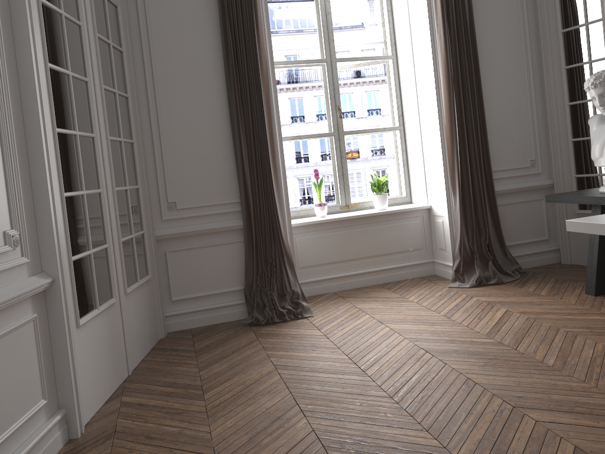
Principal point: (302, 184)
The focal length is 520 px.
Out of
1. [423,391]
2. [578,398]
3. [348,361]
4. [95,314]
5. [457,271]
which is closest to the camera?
[578,398]

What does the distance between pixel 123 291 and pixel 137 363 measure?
52cm

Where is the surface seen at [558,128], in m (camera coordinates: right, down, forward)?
(2.41, -0.53, 4.91)

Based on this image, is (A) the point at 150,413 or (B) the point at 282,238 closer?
(A) the point at 150,413

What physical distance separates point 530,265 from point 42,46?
176 inches

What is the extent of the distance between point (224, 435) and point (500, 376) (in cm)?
142

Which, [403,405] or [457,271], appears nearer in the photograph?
[403,405]

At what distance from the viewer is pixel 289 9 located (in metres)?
8.06

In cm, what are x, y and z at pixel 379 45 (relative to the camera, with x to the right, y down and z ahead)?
(121, -219, 823)

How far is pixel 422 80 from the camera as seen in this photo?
196 inches

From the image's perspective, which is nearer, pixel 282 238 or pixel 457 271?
pixel 282 238

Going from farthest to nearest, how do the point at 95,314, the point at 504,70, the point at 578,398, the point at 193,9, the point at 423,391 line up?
the point at 504,70 → the point at 193,9 → the point at 95,314 → the point at 423,391 → the point at 578,398

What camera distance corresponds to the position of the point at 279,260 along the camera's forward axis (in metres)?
4.24

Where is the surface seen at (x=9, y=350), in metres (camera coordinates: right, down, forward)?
(-1.21, 0.68, 2.15)

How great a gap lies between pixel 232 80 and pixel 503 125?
8.53 feet

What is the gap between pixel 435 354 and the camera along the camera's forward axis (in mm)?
3085

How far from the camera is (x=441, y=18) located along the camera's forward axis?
15.3ft

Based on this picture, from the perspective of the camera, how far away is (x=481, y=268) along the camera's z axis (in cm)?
463

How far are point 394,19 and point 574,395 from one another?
13.1ft

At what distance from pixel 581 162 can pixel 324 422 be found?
12.0 feet

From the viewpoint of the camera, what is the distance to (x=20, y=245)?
2330 mm

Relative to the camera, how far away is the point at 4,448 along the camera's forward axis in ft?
6.78

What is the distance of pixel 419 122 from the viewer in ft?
16.8
